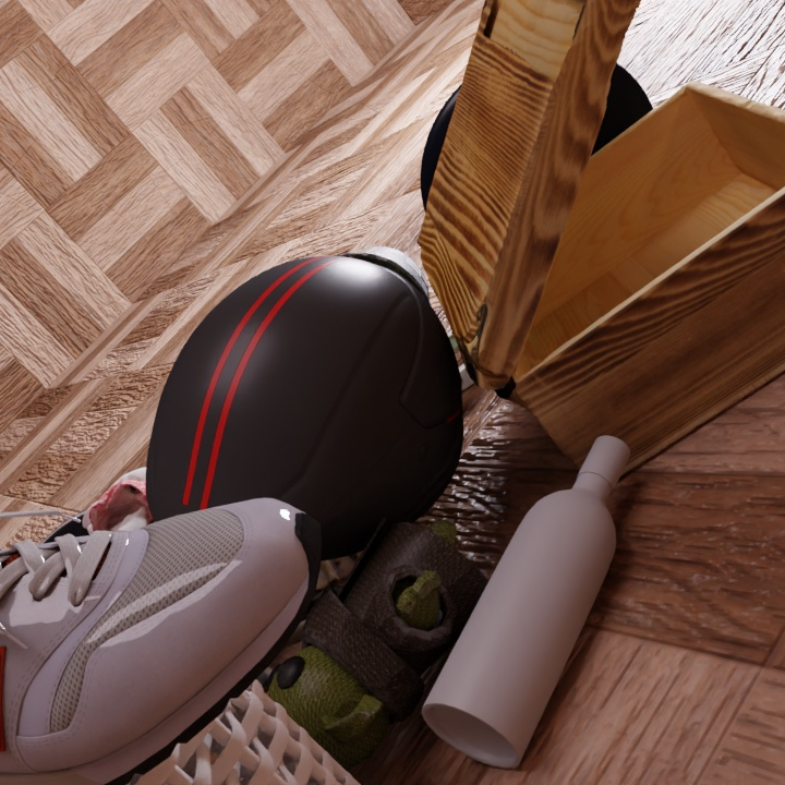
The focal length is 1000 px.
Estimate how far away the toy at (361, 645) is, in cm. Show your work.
Opposite edges: (454, 529), (283, 708)
Real span ≈ 13.9 cm
Apparent span = √((454 − 283)² + (708 − 529)²) = 248 px
Distance from the camera = focal length × real span / apparent span = 1000 × 13.9 / 248 = 56.0 cm
